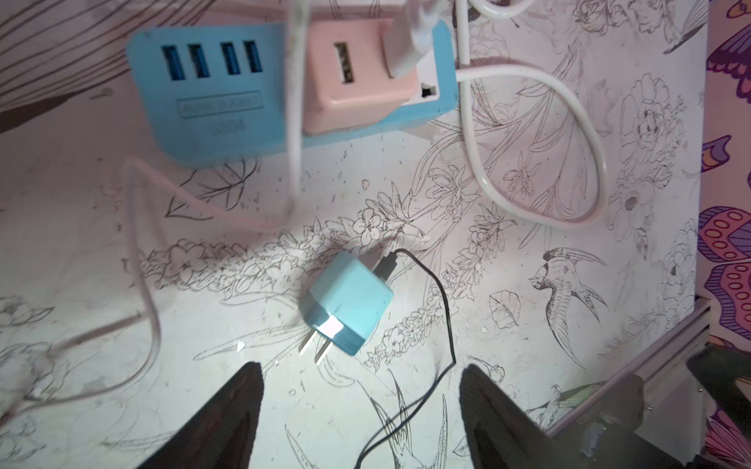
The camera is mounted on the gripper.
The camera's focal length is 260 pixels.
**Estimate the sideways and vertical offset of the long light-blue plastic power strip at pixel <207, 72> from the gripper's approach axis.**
In the gripper frame, pointing the fingers straight at the long light-blue plastic power strip at pixel <207, 72> calls for a shift of 6.6 cm left and 9.3 cm up.

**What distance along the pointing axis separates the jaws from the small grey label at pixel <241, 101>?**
Moving straight along its axis, the tool tip reaches the level of the small grey label at pixel <241, 101> after 6.6 cm.

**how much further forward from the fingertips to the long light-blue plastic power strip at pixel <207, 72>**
The along-axis distance from the fingertips to the long light-blue plastic power strip at pixel <207, 72> works out to 6.6 cm.

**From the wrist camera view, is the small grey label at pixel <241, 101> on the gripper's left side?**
Yes

